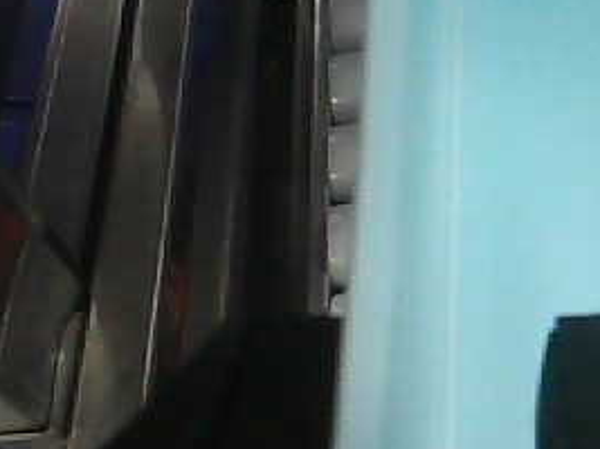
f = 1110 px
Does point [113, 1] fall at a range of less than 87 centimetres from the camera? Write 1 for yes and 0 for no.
1
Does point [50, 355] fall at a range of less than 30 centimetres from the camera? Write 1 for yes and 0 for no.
0
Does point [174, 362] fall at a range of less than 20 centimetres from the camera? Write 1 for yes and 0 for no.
0
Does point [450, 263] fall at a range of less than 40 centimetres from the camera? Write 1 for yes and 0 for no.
1
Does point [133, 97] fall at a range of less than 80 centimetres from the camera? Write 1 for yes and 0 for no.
1
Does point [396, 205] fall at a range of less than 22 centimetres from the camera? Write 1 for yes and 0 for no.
1
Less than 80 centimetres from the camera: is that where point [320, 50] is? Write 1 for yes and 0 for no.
1
